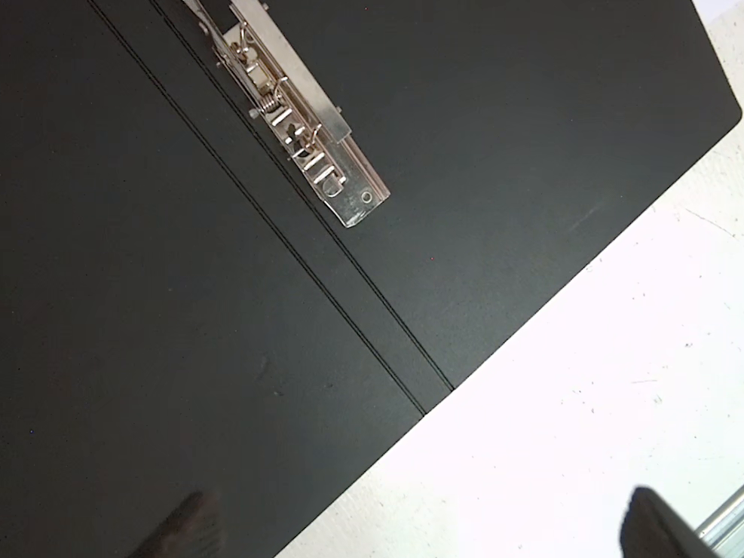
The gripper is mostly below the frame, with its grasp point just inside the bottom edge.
The left-right offset of the shiny metal clip near [291, 102] with respect to the end effector is 5.4 cm left.
In end-effector coordinates, the vertical delta from the gripper's pointing axis to the shiny metal clip near [291, 102] is 3.4 cm up.
The z-distance from the camera to the shiny metal clip near [291, 102] is 23.8 cm.
